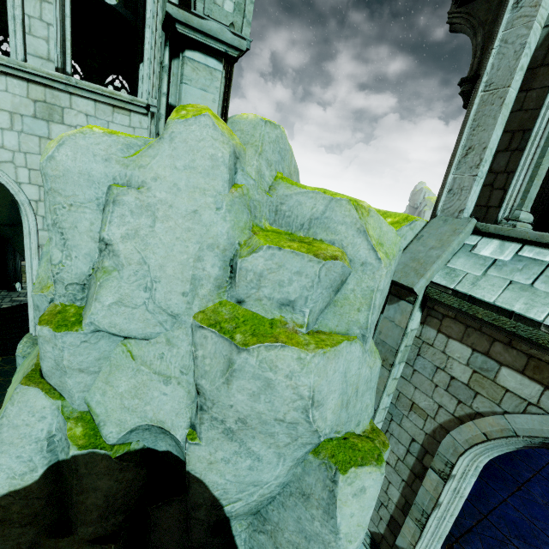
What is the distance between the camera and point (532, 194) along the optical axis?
4746 millimetres

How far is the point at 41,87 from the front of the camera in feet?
22.4

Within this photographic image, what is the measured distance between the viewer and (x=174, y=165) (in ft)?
13.1

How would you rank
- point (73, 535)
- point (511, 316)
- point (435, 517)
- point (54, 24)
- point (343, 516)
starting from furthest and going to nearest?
point (54, 24) > point (435, 517) > point (73, 535) > point (511, 316) > point (343, 516)

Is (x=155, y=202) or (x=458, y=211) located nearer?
(x=155, y=202)

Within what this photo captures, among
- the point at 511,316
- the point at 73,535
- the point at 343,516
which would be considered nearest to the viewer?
the point at 343,516

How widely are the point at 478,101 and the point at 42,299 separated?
844cm

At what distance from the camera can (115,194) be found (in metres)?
3.86

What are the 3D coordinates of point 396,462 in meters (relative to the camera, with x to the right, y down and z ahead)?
(2.67, 4.11, 5.99)

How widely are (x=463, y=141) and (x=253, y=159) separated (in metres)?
4.20

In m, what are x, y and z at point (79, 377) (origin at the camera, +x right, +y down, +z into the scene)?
(-3.07, 1.63, 4.32)

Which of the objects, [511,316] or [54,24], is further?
[54,24]

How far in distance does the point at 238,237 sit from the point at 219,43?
2972 millimetres

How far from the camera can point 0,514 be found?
4.32 m

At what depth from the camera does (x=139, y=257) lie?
404 cm

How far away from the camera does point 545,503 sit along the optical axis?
8.20 meters

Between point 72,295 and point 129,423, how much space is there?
7.34 ft

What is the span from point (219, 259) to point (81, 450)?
368cm

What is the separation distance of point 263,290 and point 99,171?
2.96 m

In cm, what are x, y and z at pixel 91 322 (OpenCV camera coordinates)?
(-271, 72, 406)

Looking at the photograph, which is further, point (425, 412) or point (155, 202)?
point (425, 412)

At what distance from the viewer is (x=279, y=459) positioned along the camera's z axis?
4035 mm

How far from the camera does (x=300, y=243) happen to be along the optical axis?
168 inches
